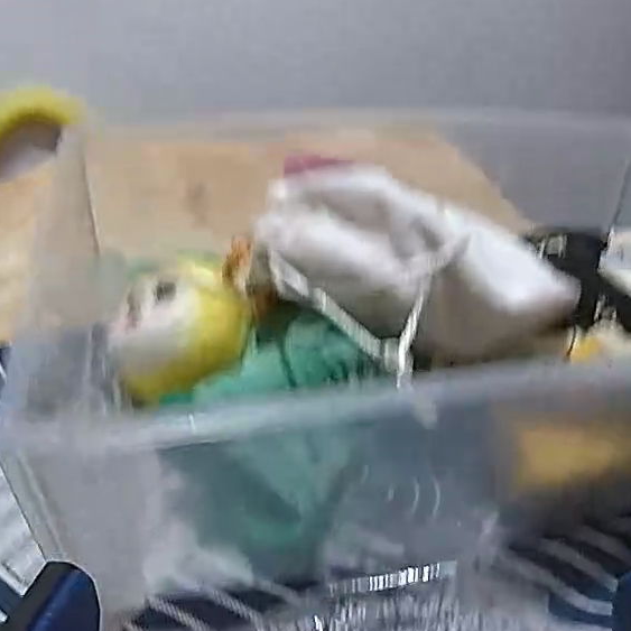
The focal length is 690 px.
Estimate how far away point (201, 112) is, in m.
1.43
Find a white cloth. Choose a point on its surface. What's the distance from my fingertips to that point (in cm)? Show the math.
Where the fingertips would meet: at (356, 561), depth ≈ 13.1 cm
White cloth: at (365, 237), depth ≈ 19.4 cm
Forward = object depth - fingertip depth = 19.4 - 13.1 = 6.3 cm
Right of the fingertips ≈ 0.3 cm
Down from the fingertips ≈ -7.6 cm
Straight-line distance = √(forward² + right² + down²) = √(6.3² + 0.3² + (-7.6)²) = 9.9 cm
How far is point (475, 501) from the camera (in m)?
0.18
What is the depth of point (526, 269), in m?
0.20
